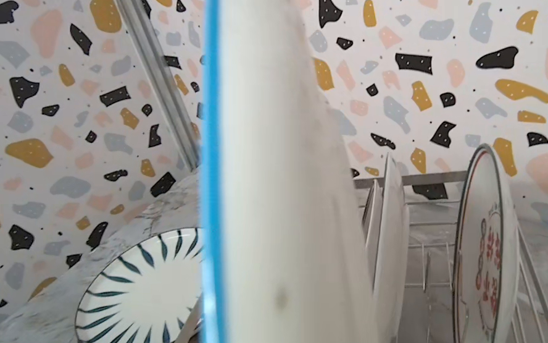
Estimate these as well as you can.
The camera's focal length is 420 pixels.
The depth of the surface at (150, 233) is 0.75 metres.
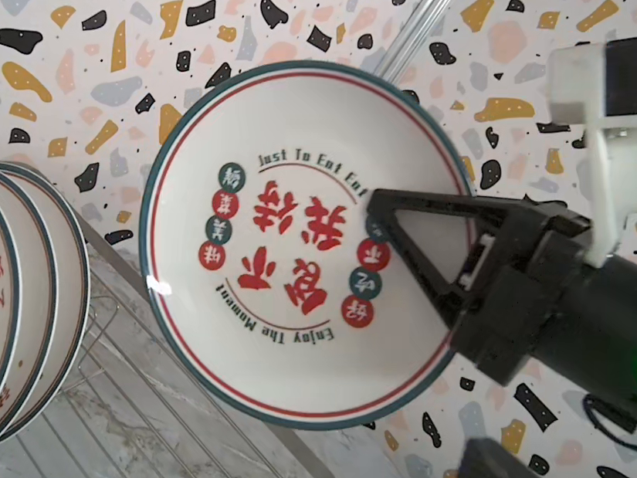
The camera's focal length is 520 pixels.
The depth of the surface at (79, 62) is 0.53 metres.
